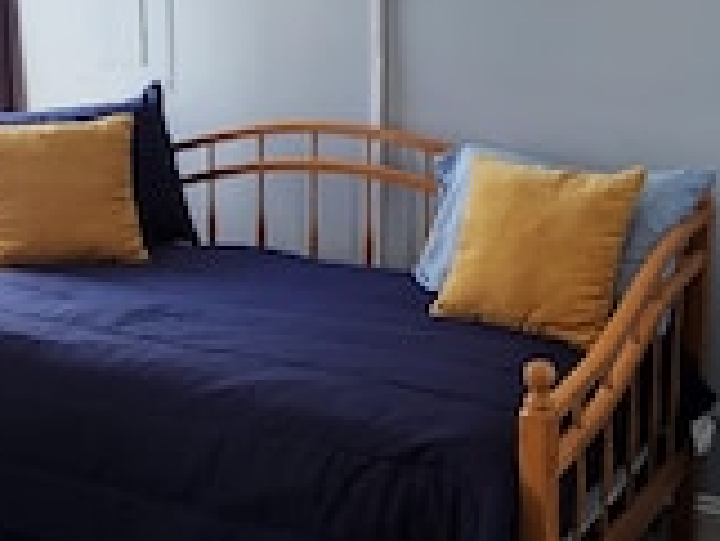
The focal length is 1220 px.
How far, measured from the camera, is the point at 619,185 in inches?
102

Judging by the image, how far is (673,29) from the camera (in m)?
2.84

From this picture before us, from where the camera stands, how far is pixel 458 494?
2.03 m

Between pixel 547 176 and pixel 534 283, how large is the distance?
265 millimetres

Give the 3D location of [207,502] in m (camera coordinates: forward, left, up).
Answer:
(2.33, 0.27, -0.44)

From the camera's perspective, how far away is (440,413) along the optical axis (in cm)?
214

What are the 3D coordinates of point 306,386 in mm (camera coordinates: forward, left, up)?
(2292, 90, -215)

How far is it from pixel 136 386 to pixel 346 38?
132cm

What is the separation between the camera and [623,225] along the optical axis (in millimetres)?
2565

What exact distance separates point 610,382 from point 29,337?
1.24 meters

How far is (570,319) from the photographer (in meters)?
2.53

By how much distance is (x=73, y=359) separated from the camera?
2538 millimetres

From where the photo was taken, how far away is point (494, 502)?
6.49 ft

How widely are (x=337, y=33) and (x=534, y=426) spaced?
5.60 feet

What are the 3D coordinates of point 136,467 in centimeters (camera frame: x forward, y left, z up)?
(242, 42, -38)

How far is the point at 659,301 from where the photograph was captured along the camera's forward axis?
7.66 feet

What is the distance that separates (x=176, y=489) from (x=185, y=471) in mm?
46
